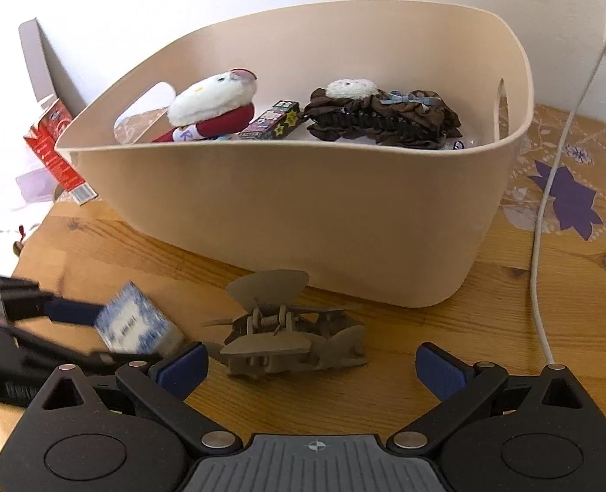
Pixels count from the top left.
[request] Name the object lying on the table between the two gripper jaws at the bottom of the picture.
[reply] It is an olive-brown claw hair clip.
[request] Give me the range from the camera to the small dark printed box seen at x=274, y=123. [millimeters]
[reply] 278mm
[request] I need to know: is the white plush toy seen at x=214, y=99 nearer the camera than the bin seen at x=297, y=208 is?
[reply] no
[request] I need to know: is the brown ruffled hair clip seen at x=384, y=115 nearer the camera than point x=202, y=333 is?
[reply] no
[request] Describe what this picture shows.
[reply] A beige plastic bin holding a few small items stands on a wooden table, with a claw-style hair clip in front of it, a gripper's jaws at the bottom edge, and another dark gripper at the left near a small blue and white box.
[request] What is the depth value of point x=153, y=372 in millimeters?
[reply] 83mm
